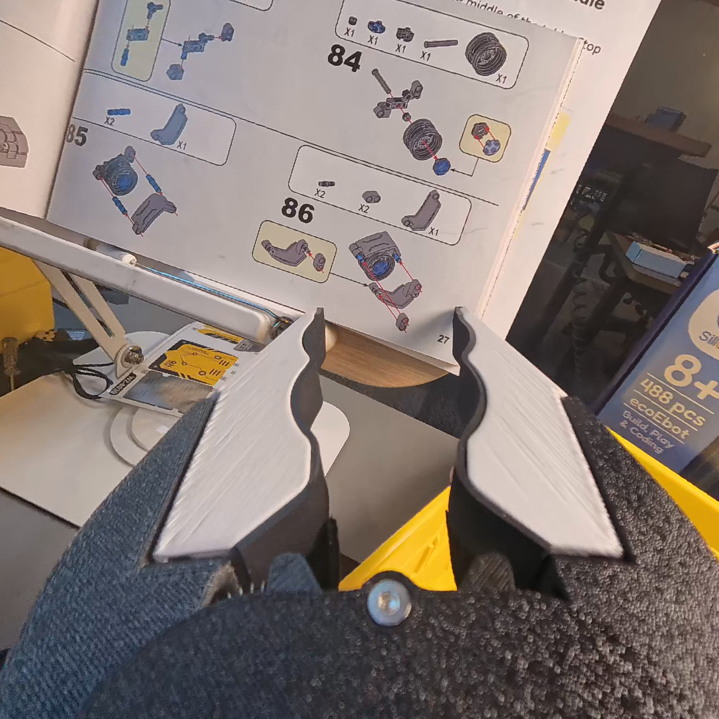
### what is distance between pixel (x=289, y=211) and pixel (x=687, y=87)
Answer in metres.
Around 4.073 metres, point to point.

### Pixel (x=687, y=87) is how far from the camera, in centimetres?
Approximately 267.3 centimetres.

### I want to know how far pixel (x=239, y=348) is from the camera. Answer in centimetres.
Around 39.0 centimetres.

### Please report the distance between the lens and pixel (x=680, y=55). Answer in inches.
Estimated at 103.9 inches.

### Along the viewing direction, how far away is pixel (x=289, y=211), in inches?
Roughly 6.2 inches.

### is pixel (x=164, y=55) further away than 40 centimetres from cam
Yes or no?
No

